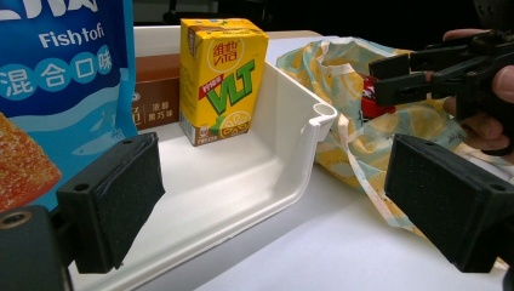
Q: How long is the yellow drink carton near 223,78 physically?
A: It's about 0.110 metres long.
Q: What depth would a depth sensor at the camera report for the brown box near 156,91?
A: Estimated at 0.244 metres.
Q: I need the width of the yellow drink carton near 223,78.
A: Just about 0.073 metres.
Q: How far is the yellow drink carton near 223,78 from me, looking through this camera?
A: Approximately 0.225 metres.
